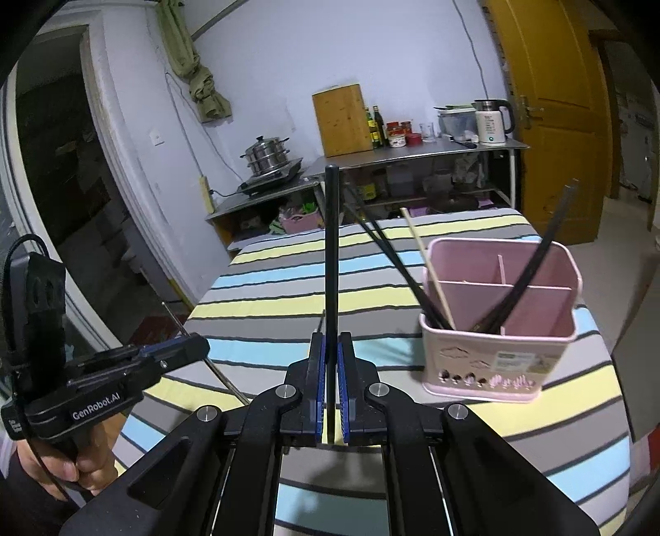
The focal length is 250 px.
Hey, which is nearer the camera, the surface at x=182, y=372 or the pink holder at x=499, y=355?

pink holder at x=499, y=355

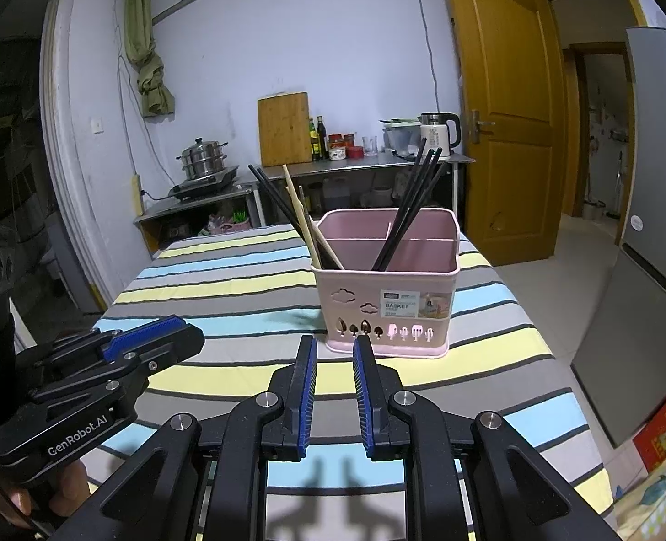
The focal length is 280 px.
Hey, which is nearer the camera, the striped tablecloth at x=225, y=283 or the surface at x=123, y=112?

striped tablecloth at x=225, y=283

